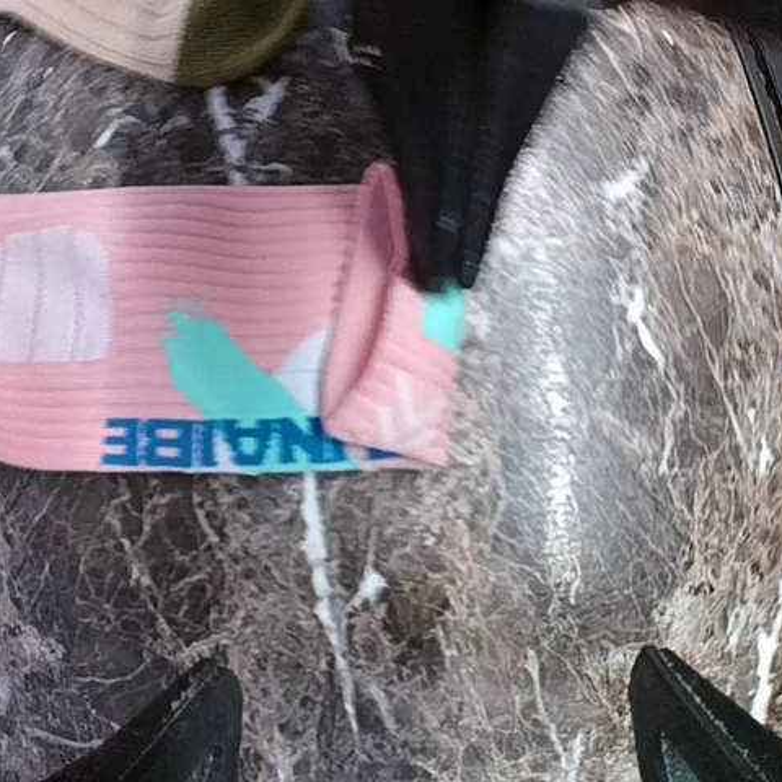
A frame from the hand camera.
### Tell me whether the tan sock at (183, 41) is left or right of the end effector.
Left

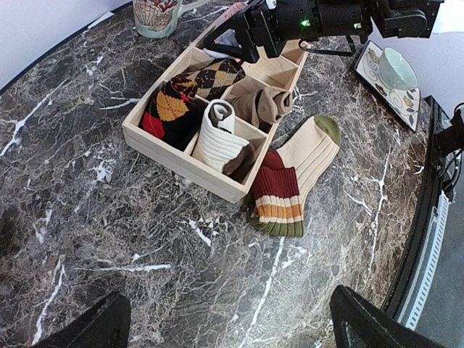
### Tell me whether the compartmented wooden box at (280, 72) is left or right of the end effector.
Right

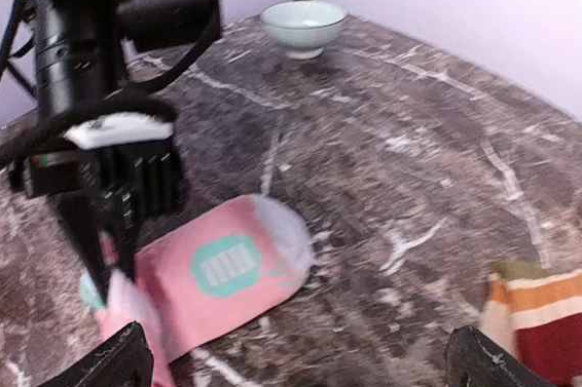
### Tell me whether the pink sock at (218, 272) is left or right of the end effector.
Left

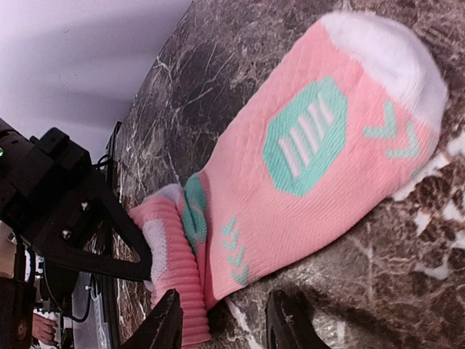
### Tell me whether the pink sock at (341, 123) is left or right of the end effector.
Right

